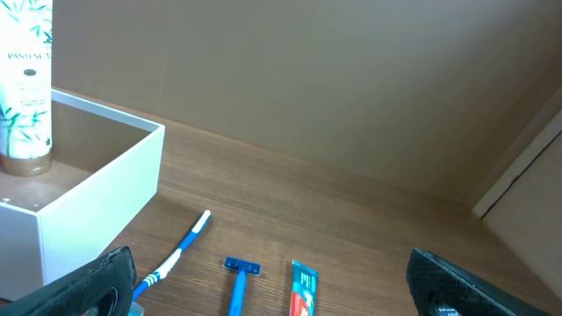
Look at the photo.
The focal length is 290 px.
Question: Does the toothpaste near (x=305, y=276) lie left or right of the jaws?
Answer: Right, I think.

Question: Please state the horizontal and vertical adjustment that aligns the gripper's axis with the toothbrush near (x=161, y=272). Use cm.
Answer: Move the gripper 11.4 centimetres left and 14.5 centimetres down.

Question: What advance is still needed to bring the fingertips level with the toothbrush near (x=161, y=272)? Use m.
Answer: Still 0.131 metres.

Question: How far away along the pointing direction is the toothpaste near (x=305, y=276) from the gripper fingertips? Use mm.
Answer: Approximately 169 millimetres.

